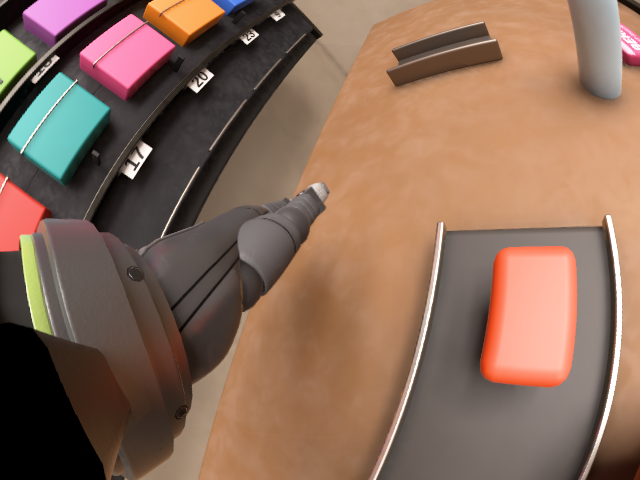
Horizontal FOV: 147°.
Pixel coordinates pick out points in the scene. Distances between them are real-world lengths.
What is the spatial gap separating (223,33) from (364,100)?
687mm

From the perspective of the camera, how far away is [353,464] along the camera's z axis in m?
0.136

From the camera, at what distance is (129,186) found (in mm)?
472

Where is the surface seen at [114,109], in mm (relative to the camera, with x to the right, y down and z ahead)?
(-519, -330, 416)

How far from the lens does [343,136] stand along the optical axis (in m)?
0.356

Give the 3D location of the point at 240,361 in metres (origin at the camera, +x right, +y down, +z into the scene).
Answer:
(-0.098, 0.149, 0.271)

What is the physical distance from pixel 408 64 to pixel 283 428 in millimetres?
477

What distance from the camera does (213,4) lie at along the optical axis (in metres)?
0.509

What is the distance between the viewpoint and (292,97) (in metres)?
1.815

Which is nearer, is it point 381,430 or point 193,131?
point 381,430

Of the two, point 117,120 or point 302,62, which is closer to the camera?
point 117,120

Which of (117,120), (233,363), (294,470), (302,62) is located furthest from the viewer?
(302,62)

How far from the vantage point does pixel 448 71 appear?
271 mm

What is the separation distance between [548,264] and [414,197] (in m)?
0.160

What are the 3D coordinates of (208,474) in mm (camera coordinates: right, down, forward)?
(-150, 316, 205)

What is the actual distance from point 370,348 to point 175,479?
200.9 centimetres

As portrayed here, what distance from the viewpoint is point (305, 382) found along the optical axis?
203 mm

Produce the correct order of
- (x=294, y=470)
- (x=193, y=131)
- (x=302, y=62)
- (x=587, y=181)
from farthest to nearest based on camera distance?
(x=302, y=62)
(x=193, y=131)
(x=294, y=470)
(x=587, y=181)

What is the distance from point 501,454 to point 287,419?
0.184 meters

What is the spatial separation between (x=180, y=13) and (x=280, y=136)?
1.302 meters

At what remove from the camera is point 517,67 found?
192 millimetres

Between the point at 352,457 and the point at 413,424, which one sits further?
the point at 352,457

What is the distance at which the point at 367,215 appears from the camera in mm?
252
